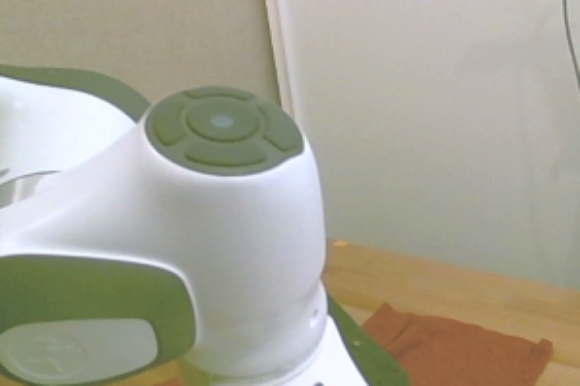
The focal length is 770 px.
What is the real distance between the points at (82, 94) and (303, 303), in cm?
16.8
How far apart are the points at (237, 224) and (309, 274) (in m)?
0.059
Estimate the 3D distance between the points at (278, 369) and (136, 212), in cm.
12.1
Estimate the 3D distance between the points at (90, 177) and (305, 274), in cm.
11.0
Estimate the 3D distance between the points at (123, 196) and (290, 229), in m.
0.075
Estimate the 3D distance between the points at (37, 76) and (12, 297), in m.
0.150
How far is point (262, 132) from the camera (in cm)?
34.4
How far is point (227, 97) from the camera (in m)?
0.362
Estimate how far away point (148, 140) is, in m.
0.335
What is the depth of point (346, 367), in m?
0.414
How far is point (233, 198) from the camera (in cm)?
32.8
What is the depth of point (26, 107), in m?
0.411
